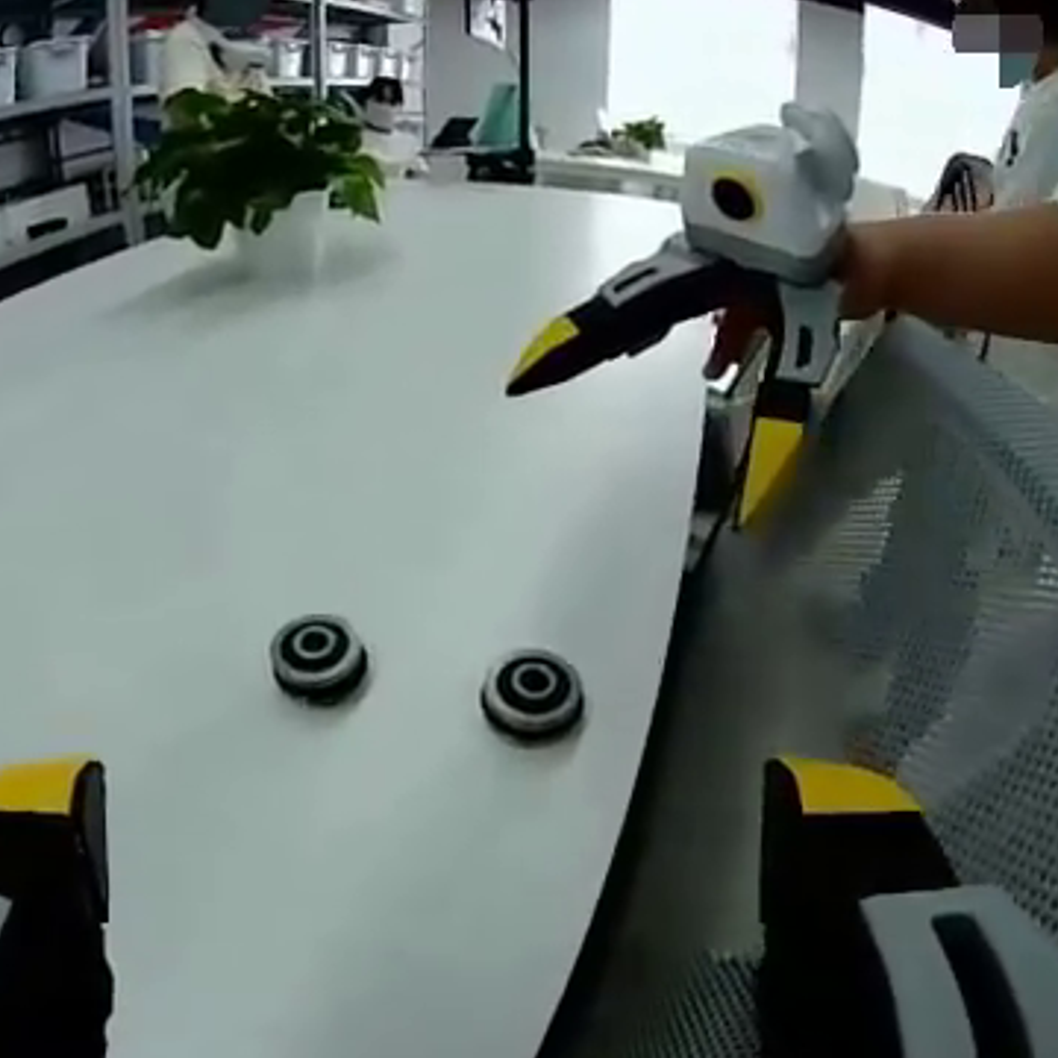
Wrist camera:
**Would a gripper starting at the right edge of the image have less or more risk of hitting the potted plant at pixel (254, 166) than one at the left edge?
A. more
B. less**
B. less

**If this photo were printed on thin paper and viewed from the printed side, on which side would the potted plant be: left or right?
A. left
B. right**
A. left

